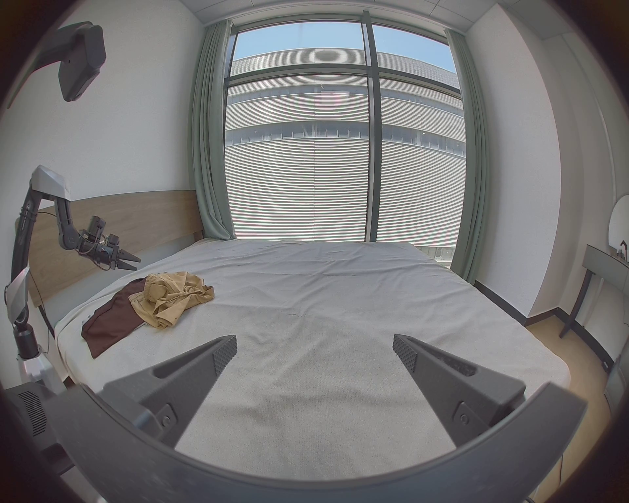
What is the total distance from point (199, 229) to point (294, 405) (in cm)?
166.0

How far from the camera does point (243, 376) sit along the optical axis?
313mm

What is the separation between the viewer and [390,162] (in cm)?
127.6

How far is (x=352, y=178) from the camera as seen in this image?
1.447 meters

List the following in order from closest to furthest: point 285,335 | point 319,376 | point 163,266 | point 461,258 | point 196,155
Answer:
point 319,376 < point 285,335 < point 163,266 < point 196,155 < point 461,258

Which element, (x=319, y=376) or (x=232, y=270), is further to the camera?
(x=232, y=270)

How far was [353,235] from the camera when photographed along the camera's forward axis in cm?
159.6

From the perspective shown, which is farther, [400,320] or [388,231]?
[388,231]

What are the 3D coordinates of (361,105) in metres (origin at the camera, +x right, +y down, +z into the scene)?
(0.441, -1.346, 1.236)

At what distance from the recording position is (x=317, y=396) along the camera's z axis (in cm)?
27.4

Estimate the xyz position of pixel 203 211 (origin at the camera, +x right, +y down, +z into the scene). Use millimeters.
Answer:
(-985, -357, 1333)

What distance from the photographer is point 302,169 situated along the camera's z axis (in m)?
1.423

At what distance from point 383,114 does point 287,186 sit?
1088 mm

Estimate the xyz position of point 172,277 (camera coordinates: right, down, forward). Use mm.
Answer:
(-566, 102, 554)

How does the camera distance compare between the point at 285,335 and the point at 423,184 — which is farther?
the point at 423,184

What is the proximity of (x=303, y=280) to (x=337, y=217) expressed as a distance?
93.9cm

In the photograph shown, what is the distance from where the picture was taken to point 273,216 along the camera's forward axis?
153.6 centimetres

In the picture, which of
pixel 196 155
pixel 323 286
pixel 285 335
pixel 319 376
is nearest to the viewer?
pixel 319 376

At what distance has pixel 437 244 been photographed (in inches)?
56.36

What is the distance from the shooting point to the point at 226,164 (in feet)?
4.556

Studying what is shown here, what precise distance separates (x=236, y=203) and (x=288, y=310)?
1.321m

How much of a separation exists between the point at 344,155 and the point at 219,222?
1.285 m

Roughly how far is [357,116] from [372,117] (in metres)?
0.170
